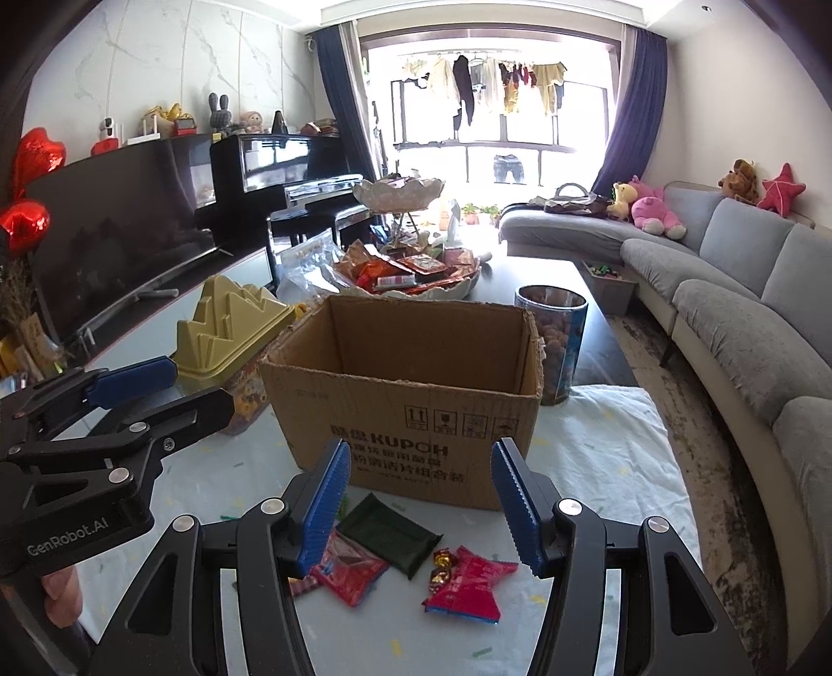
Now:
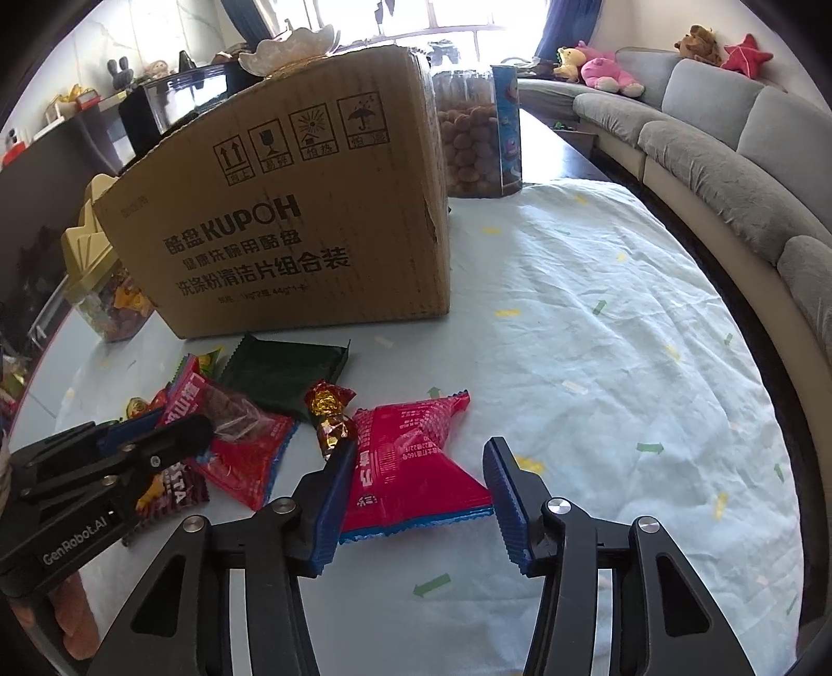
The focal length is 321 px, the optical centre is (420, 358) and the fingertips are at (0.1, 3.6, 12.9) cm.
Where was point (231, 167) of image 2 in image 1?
[412, 420]
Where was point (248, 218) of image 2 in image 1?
[411, 445]
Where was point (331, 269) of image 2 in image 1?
[451, 481]
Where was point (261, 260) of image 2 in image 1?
[407, 464]
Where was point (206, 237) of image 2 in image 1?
[371, 440]
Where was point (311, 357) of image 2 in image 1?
[416, 533]
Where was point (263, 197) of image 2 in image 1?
[427, 441]
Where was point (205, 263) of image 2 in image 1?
[360, 449]
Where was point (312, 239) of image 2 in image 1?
[448, 467]
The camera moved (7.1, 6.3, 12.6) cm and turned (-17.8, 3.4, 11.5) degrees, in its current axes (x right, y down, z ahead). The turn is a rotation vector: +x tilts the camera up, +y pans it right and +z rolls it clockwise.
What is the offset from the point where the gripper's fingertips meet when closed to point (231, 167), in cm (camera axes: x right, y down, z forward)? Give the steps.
Match in image 1: (412, 420)
Lens distortion: too large to triangulate
Depth ≈ 11.1 cm
Right of the camera ≈ -8.9 cm
Down from the camera ≈ -8.9 cm
Offset = (right, down, depth) − fingertips = (-8.9, -8.9, 11.1) − (0.1, 3.6, 12.9) = (-9.0, -12.5, -1.8) cm
Is that point where the fingertips would close? no
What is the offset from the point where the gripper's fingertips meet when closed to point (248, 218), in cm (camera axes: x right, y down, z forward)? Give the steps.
Match in image 1: (411, 445)
Lens distortion: too large to triangulate
Depth ≈ 13.5 cm
Right of the camera ≈ -8.7 cm
Down from the camera ≈ -7.1 cm
Offset = (right, down, depth) − fingertips = (-8.7, -7.1, 13.5) − (0.1, 3.6, 12.9) = (-8.8, -10.7, 0.6) cm
Is that point where the fingertips would close? no
